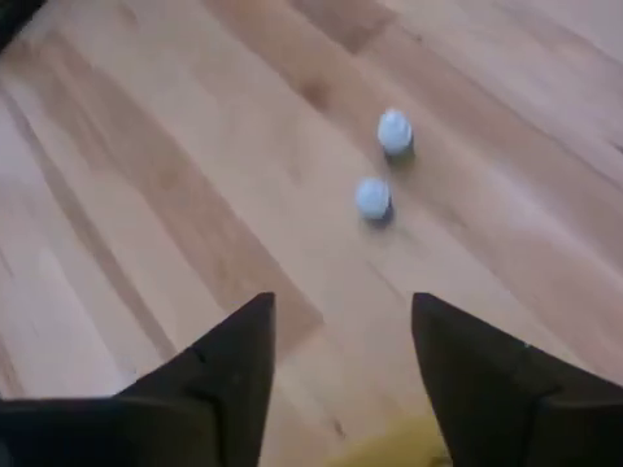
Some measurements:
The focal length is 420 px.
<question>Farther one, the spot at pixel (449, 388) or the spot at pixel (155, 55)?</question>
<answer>the spot at pixel (155, 55)</answer>
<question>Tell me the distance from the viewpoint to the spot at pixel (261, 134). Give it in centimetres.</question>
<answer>29.3 centimetres</answer>
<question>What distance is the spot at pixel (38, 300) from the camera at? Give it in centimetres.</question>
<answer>32.4 centimetres</answer>
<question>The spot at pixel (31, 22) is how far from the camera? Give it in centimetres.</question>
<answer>39.5 centimetres</answer>
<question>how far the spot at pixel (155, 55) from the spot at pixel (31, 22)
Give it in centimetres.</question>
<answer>16.3 centimetres</answer>
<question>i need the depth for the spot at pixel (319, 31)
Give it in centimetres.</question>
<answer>29.5 centimetres</answer>
